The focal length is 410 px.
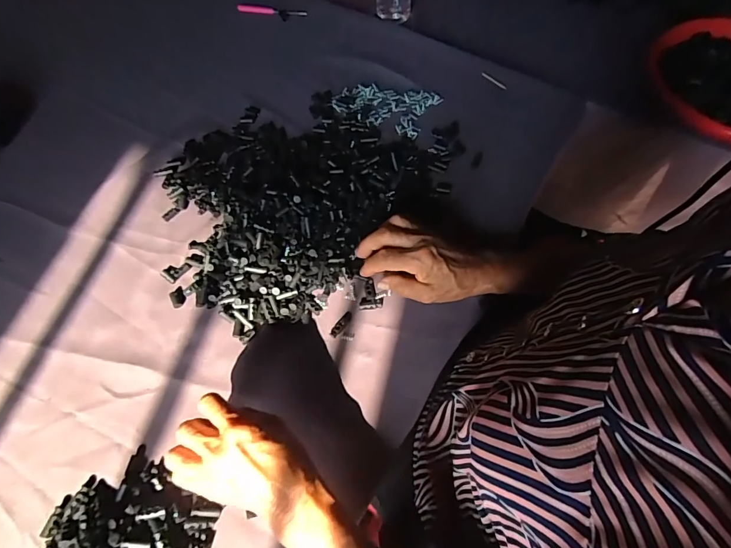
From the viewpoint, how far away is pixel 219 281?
1.506ft

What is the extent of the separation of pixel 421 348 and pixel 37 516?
38.8 centimetres

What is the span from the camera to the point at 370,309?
1.488 feet

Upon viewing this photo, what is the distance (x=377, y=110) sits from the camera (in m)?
0.591

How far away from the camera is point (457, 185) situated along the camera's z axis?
0.534 metres

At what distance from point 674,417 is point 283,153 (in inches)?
19.51

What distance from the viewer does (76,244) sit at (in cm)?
50.9

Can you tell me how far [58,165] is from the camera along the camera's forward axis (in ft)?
1.835

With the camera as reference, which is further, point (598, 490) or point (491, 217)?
point (491, 217)

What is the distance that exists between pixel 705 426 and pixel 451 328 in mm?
304

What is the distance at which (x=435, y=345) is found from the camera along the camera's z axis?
0.443 m

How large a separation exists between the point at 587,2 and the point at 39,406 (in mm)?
992

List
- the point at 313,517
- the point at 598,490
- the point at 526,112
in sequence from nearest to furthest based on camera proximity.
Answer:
1. the point at 598,490
2. the point at 313,517
3. the point at 526,112

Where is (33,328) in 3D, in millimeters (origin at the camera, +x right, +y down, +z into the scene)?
(-363, 59, 460)

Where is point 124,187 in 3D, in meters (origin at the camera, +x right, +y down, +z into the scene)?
(-0.310, -0.112, 0.538)

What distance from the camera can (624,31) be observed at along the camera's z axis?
0.676 metres

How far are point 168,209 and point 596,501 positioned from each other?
0.520 metres

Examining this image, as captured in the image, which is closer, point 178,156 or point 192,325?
point 192,325

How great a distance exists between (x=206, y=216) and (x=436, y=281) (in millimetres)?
296

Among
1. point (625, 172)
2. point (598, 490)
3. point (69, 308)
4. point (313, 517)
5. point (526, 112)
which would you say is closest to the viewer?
point (598, 490)

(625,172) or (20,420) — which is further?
(625,172)

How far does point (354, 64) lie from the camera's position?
2.061 ft

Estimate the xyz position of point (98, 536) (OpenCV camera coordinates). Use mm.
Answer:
(-225, 222, 353)
